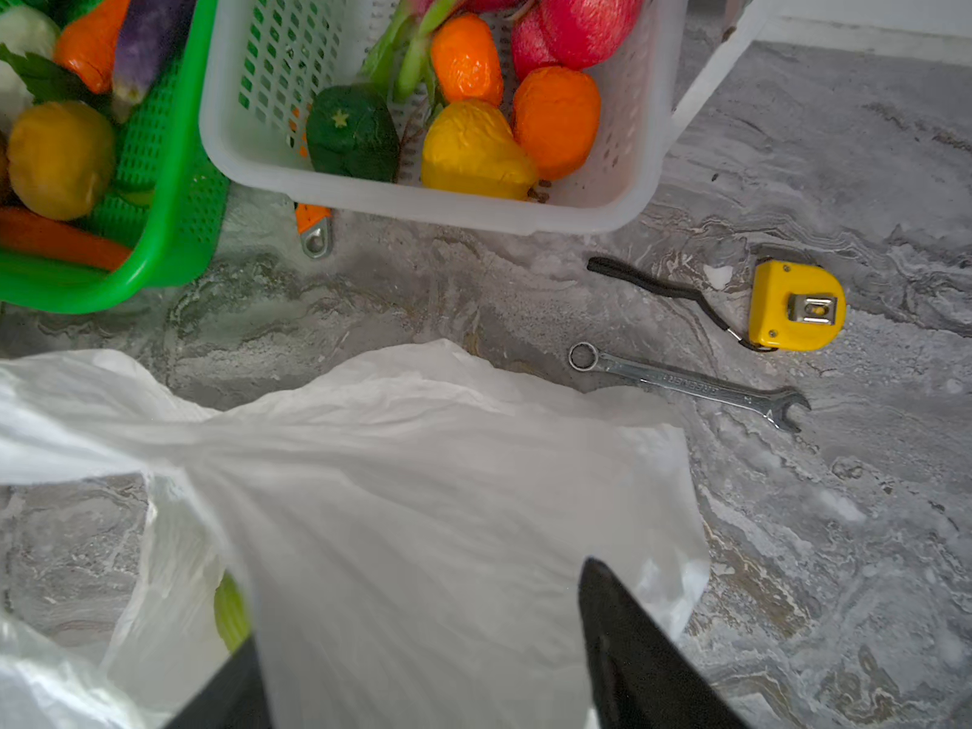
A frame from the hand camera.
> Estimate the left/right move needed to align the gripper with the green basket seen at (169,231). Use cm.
left 17.3
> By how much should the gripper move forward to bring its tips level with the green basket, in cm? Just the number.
19.7
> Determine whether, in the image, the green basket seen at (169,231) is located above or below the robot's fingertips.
above
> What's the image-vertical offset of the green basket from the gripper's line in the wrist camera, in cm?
up 3.7
